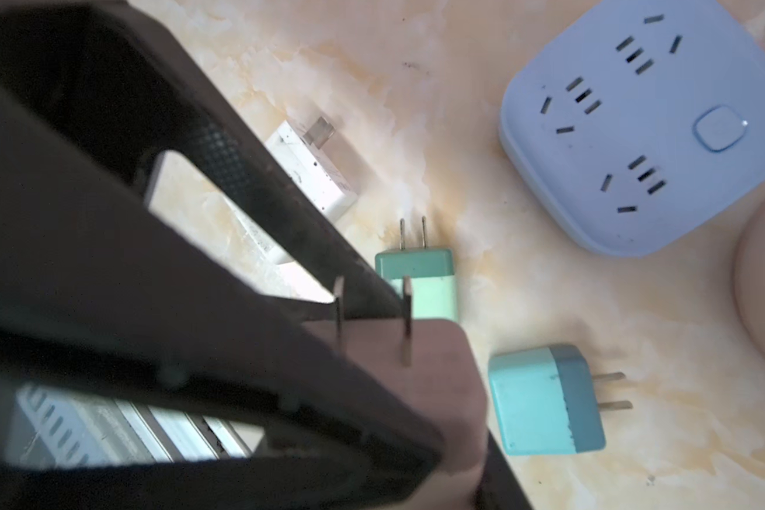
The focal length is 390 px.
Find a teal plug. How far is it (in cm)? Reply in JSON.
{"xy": [543, 398], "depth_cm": 18.3}
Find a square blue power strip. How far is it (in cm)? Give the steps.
Pixel: (652, 118)
Edges: (571, 25), (720, 211)
Apparent size = sqrt((720 - 571)**2 + (211 - 25)**2) = 238 px
True size ~ 9.7 cm
Depth = focal length * true size / apparent size = 390 * 9.7 / 238 = 15.9 cm
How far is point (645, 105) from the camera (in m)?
0.169
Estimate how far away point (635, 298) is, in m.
0.196
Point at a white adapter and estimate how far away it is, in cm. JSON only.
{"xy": [313, 170], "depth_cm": 20.8}
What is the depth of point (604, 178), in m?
0.173
